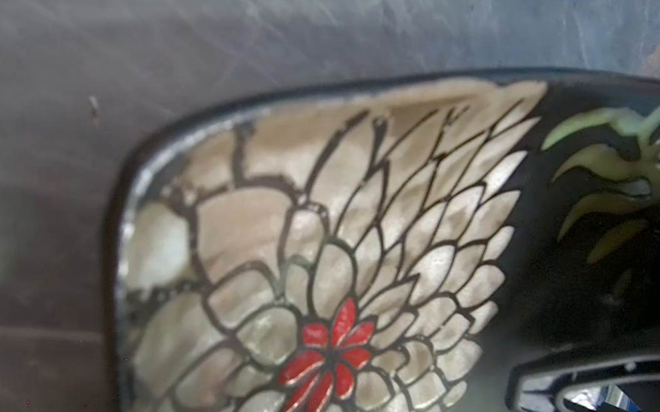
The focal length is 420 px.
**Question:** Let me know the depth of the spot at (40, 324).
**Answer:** About 2.6 in.

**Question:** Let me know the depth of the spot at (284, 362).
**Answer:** About 3.6 in.

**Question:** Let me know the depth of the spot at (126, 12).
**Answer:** About 2.8 in.

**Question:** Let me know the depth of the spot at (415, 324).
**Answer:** About 4.7 in.

